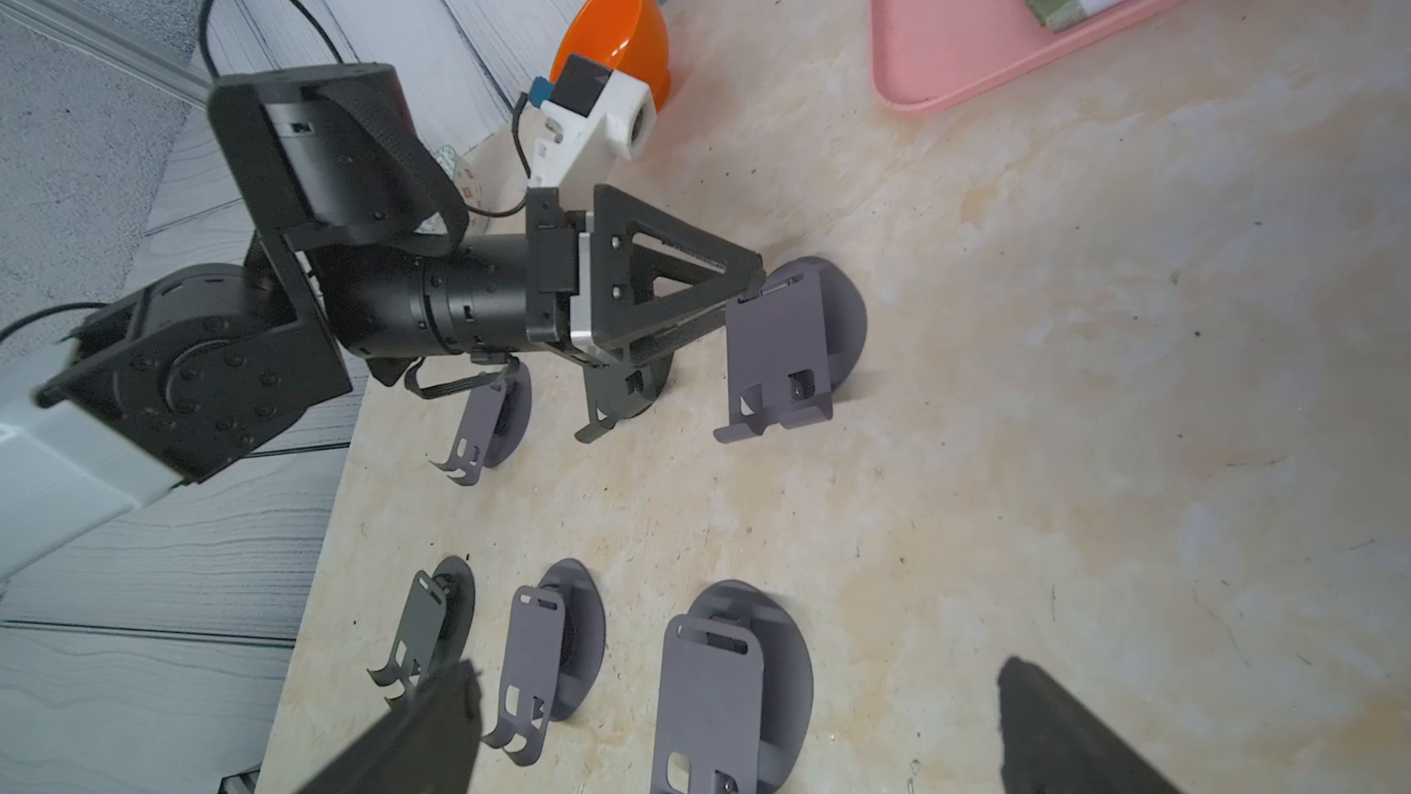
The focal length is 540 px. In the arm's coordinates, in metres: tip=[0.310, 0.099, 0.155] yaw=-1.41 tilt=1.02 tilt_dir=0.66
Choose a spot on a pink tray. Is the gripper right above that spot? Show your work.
Pink tray: at (956, 31)
Where the gripper would land: (981, 640)
Gap right in the image ≈ 0.030 m, after correcting for the viewing angle (in raw pixels, the point is left of the landing spot)
Gap up in the image ≈ 0.262 m
Image right, in the arm's axes = (cos(yaw), sin(yaw)) = (cos(-1.41), sin(-1.41)) = (0.160, -0.987)
Image up, in the arm's axes = (-sin(yaw), cos(yaw)) = (0.987, 0.160)
Move = gap right * image right + gap up * image up = 0.030 * (0.160, -0.987) + 0.262 * (0.987, 0.160) = (0.263, 0.012) m
Goal = tip + move = (0.310, 0.099) + (0.263, 0.012) = (0.573, 0.111) m
Distance to move = sqrt(0.263^2 + 0.012^2) = 0.263 m
Lined up (within 0.02 m)? 0.263 >= 0.02, so no
